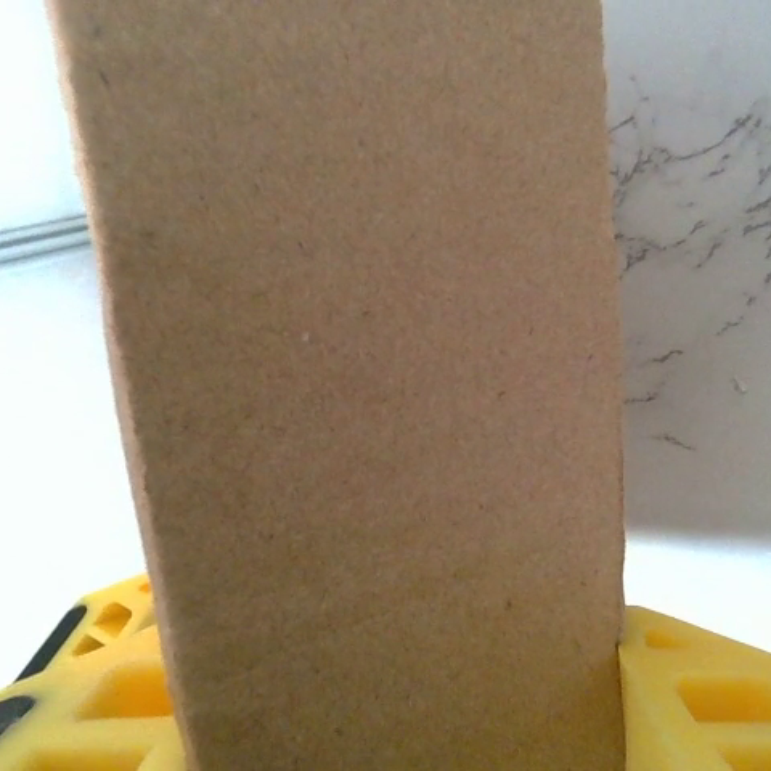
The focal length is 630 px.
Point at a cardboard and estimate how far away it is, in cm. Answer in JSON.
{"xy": [349, 196], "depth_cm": 5.9}
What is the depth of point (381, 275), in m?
0.061
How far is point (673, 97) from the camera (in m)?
0.118
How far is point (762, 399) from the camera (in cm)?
12.6
